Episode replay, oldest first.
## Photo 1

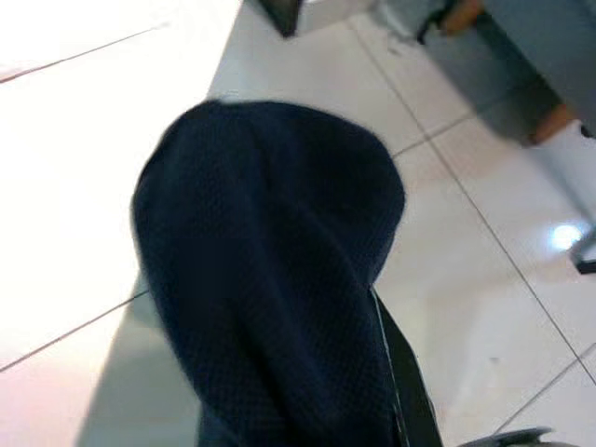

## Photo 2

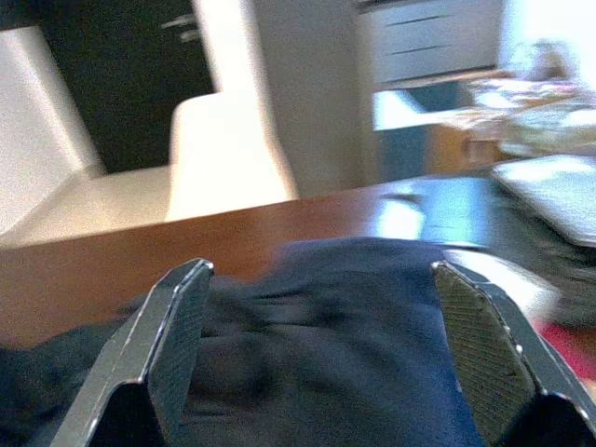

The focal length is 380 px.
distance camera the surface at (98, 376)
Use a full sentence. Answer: The distance from the camera to the surface at (98, 376) is 0.07 metres.
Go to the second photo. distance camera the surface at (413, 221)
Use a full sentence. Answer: Measured from the camera, the surface at (413, 221) is 0.48 metres away.
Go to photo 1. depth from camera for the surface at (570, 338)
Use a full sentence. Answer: The surface at (570, 338) lies at roughly 0.85 metres from the camera.
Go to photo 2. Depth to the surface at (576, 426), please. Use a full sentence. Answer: The range from the camera to the surface at (576, 426) is 0.06 metres.
